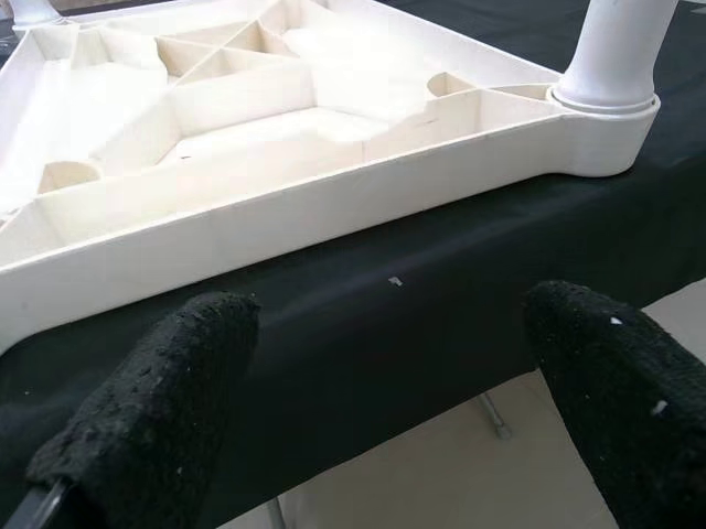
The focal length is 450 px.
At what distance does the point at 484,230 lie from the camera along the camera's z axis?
0.197 meters

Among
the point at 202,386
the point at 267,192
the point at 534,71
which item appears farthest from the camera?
the point at 534,71

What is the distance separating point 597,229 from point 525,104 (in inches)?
2.79

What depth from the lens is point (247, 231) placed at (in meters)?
0.180

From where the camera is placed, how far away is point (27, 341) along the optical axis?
0.171 meters

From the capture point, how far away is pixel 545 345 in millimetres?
93

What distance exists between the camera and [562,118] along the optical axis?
0.665ft

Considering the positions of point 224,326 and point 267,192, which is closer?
point 224,326

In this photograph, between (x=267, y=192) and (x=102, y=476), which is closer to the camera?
(x=102, y=476)

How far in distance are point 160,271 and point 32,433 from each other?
0.068 metres

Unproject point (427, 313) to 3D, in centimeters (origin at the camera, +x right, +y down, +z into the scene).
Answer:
(3.0, 2.0, 19.1)

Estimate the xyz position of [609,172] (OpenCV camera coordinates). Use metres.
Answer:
(0.126, -0.048, 0.220)

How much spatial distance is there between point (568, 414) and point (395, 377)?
0.121 meters

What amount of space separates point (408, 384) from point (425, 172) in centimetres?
9.7

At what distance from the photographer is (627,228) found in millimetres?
217

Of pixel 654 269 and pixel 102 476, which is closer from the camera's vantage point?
pixel 102 476

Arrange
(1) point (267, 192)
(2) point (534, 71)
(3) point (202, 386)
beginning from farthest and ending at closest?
(2) point (534, 71) > (1) point (267, 192) > (3) point (202, 386)

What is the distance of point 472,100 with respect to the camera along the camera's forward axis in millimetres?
231

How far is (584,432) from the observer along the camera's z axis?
0.262 ft

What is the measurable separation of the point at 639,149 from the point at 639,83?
32 millimetres

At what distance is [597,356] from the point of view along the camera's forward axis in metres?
0.076

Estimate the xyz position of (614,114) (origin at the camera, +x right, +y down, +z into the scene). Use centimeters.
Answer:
(11.8, -7.1, 20.3)

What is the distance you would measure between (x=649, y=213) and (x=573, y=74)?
3.06 inches
